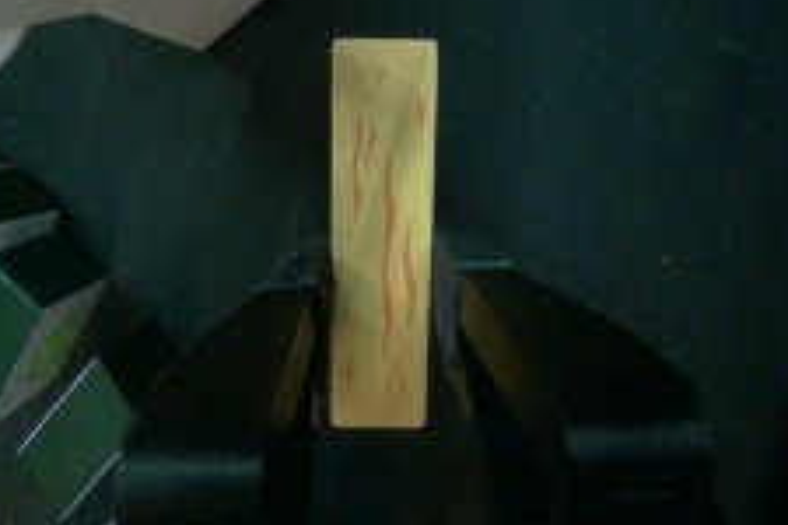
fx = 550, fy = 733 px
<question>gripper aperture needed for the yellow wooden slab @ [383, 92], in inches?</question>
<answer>Roughly 0.9 in.</answer>
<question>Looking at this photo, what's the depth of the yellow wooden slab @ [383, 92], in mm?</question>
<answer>Roughly 124 mm.</answer>
